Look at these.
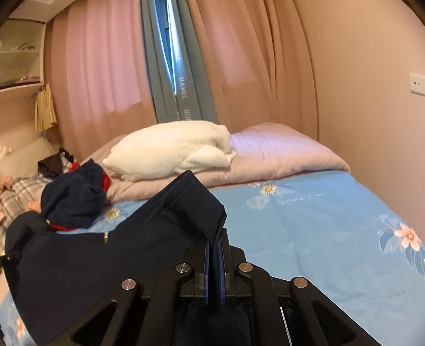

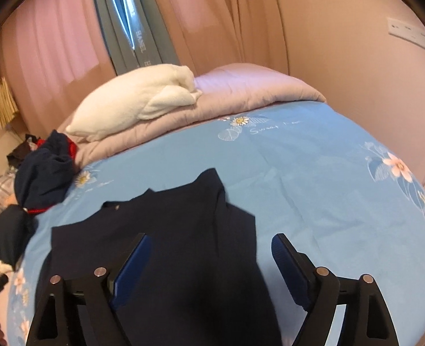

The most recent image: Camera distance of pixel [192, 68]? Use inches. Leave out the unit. 43.5
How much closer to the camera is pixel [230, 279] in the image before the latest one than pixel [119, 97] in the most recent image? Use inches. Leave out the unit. 17.4
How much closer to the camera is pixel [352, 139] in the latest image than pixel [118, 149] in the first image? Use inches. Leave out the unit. 12.8
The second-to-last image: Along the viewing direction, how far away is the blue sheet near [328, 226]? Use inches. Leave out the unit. 14.2
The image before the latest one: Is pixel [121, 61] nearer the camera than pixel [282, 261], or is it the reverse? pixel [282, 261]
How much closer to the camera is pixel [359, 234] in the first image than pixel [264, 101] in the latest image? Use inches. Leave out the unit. 11.2
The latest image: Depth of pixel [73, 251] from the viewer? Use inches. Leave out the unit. 10.9
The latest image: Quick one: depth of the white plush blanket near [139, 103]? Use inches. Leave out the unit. 20.6
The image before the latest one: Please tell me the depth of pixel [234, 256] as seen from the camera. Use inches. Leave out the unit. 3.4
